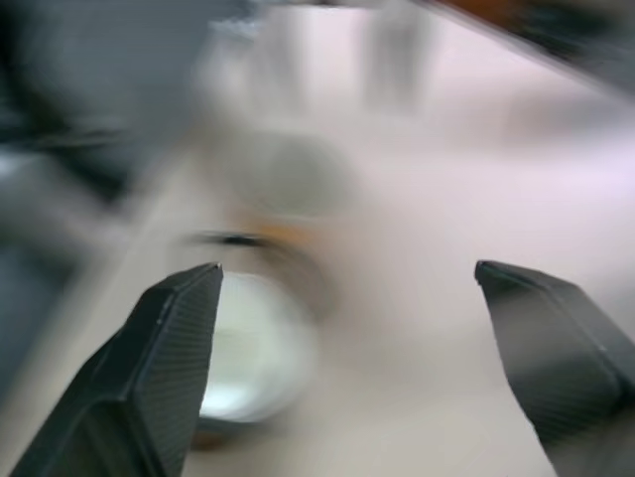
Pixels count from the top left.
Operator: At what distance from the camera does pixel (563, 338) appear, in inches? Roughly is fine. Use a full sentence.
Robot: The range from the camera to pixel (563, 338) is 3 inches.
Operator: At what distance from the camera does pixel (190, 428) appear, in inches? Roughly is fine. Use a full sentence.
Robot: The range from the camera to pixel (190, 428) is 3 inches.
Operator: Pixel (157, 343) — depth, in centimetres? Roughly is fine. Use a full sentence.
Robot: Pixel (157, 343) has a depth from the camera of 6 centimetres.
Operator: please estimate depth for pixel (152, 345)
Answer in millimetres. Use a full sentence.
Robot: Pixel (152, 345) has a depth from the camera of 62 millimetres.
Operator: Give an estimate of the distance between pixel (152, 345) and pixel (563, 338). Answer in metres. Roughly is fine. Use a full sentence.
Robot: The 3D distance between pixel (152, 345) and pixel (563, 338) comes to 0.07 metres.
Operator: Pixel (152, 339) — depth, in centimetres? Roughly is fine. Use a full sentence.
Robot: Pixel (152, 339) has a depth from the camera of 6 centimetres.
